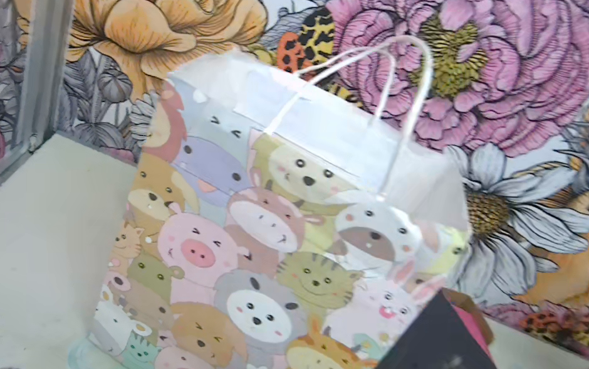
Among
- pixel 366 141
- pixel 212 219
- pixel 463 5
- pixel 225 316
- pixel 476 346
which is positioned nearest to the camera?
pixel 212 219

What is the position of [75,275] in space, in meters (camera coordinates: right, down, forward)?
(-0.228, 0.088, 0.413)

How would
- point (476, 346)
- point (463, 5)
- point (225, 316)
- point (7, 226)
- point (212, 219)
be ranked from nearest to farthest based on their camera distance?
point (212, 219) → point (225, 316) → point (7, 226) → point (463, 5) → point (476, 346)

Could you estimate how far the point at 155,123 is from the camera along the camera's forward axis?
0.851ft

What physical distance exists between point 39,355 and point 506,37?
0.58m

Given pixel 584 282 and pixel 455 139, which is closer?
pixel 455 139

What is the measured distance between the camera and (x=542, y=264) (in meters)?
0.70

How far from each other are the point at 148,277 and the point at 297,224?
0.13 meters

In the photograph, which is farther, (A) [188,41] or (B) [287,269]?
(A) [188,41]

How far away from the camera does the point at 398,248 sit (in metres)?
0.26

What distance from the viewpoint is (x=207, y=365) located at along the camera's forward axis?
0.35 metres

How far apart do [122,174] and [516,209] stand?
556mm

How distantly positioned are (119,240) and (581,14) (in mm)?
544

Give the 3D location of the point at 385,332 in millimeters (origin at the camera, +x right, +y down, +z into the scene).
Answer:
(56, 89, 294)

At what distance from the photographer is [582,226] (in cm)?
66.7

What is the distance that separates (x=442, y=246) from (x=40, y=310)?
0.35 metres

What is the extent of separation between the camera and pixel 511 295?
2.409ft

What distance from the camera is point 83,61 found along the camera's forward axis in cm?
54.3

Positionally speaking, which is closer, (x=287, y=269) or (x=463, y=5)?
(x=287, y=269)

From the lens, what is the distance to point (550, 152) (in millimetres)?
605

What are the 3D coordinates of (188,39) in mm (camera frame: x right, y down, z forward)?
(-141, -179, 530)

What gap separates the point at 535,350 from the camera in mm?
714

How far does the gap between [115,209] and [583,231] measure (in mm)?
649
